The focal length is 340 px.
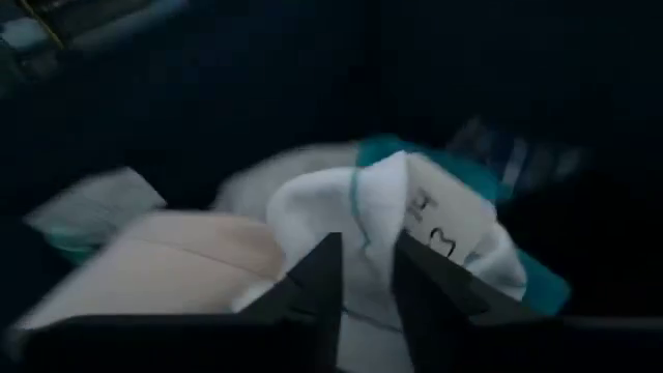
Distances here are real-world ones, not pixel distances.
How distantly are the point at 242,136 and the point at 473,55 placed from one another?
0.155 metres

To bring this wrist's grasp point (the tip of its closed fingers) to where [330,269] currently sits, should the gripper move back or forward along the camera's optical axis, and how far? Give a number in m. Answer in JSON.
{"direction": "back", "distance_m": 0.032}

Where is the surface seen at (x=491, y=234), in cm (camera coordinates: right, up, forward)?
(5.4, -1.6, 11.3)

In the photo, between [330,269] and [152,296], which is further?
[152,296]

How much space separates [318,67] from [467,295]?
0.689 ft

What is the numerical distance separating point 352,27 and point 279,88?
0.069 m

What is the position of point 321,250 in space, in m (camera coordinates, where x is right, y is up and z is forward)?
(-0.003, -0.017, 0.088)

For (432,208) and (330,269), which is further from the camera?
(432,208)

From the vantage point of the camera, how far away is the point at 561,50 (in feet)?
0.574

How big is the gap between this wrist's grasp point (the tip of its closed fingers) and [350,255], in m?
0.006

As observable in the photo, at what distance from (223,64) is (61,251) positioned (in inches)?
5.03

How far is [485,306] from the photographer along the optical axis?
6.0 cm

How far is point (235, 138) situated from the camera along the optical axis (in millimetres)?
219

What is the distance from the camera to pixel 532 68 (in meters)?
0.188

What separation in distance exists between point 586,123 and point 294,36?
0.181 meters

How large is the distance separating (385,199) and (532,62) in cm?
14.8

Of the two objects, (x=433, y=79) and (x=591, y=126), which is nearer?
(x=591, y=126)

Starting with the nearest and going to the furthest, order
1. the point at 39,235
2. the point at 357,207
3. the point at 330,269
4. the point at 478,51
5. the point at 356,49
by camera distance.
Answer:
the point at 330,269, the point at 357,207, the point at 39,235, the point at 478,51, the point at 356,49

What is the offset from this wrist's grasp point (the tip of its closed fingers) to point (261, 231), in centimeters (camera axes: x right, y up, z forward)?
(-3.9, 0.1, 2.4)

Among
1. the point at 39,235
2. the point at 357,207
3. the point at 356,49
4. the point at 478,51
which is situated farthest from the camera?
the point at 356,49

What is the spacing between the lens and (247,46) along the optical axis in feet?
0.653

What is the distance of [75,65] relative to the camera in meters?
0.149

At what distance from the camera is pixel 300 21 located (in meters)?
0.217

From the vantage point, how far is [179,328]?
0.035 m

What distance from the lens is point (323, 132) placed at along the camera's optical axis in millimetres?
267

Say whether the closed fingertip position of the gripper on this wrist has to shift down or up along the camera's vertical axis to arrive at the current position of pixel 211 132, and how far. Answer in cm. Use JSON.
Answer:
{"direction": "up", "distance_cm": 5.2}

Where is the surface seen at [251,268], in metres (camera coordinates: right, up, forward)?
(-0.030, -0.030, 0.125)
